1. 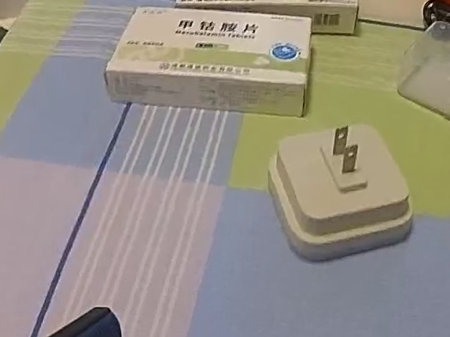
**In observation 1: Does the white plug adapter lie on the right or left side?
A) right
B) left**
A

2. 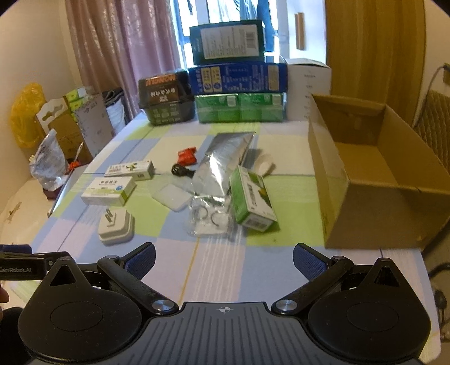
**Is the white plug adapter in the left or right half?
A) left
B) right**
A

